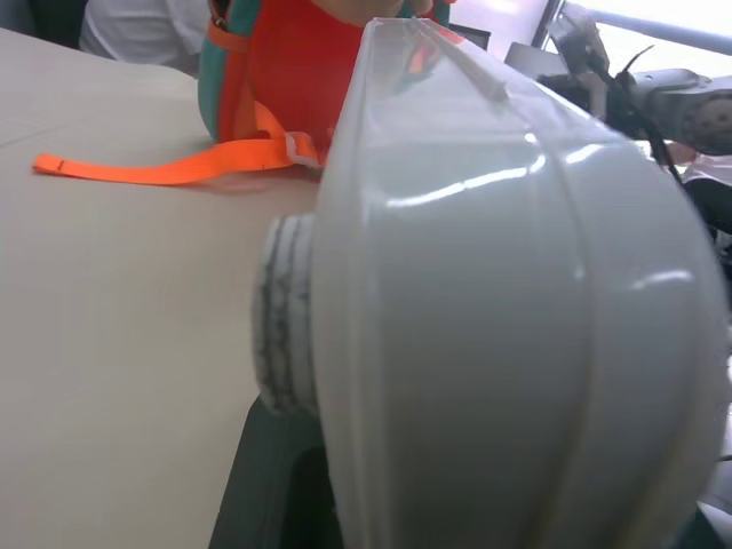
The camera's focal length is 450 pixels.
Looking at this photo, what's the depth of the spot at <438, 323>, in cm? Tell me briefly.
The spot at <438, 323> is at a depth of 5.5 centimeters.
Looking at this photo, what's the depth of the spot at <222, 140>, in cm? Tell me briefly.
The spot at <222, 140> is at a depth of 39.3 centimeters.
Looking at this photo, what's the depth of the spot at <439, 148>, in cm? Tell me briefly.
The spot at <439, 148> is at a depth of 6.8 centimeters.
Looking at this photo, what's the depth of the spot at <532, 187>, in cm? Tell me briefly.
The spot at <532, 187> is at a depth of 6.2 centimeters.
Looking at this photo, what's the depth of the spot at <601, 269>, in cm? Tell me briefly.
The spot at <601, 269> is at a depth of 5.6 centimeters.
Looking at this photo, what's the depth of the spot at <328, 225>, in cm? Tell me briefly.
The spot at <328, 225> is at a depth of 6.4 centimeters.
